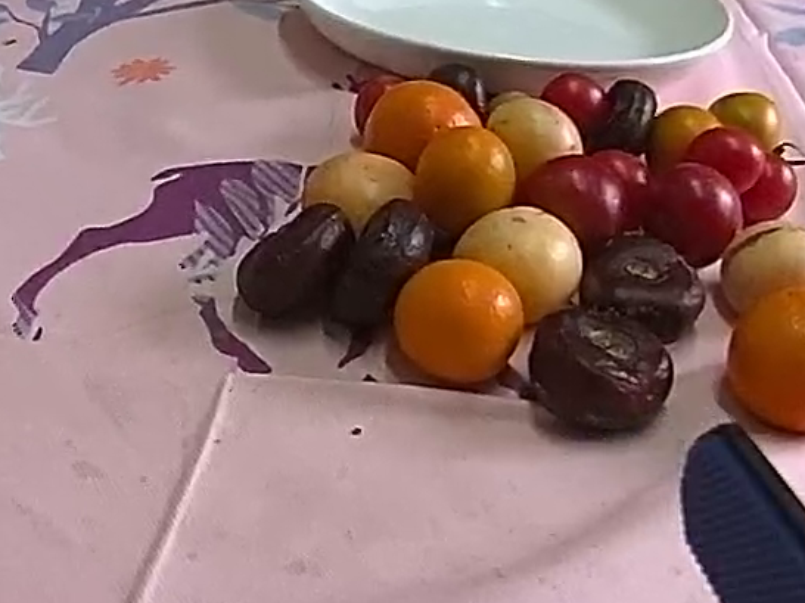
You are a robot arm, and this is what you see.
(1) If this image were shown on a transparent display and viewed from its back, is the small orange at (457, 307) to the left or right of the dark wrinkled fruit at (597, 367)?
(A) left
(B) right
Solution: (B)
(2) Which is horizontally closer to the right edge of the image, the small orange at (457, 307) or the dark wrinkled fruit at (597, 367)?
(A) the small orange
(B) the dark wrinkled fruit
Solution: (B)
(3) Is less or more of the white plate at (524, 8) found on the photo's right half than on its left half?
(A) less
(B) more
Solution: (B)
